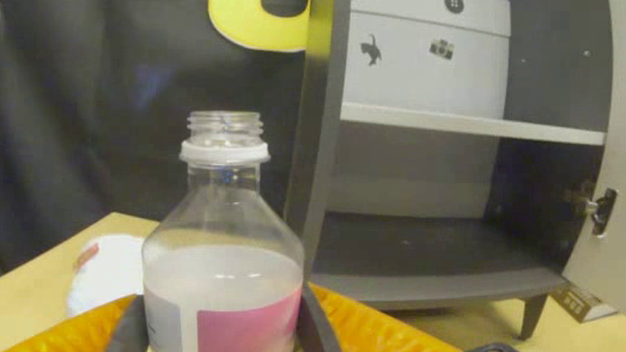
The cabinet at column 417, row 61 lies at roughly 64.9 centimeters from the camera.
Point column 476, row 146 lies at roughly 68.9 centimeters from the camera.
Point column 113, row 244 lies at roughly 45.6 centimeters from the camera.
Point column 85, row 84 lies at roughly 77.5 centimeters from the camera.
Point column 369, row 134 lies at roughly 65.6 centimeters from the camera.
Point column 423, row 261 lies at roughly 51.2 centimeters from the camera.
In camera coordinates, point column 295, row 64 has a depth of 80.3 centimeters.
